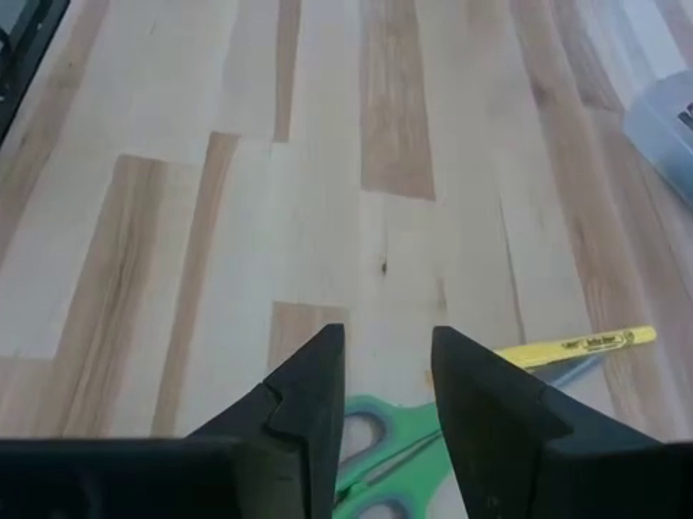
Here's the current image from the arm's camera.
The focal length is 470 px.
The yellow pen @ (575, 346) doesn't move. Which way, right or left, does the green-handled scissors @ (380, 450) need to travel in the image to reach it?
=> right
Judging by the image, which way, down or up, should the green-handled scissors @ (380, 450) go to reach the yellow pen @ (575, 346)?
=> up
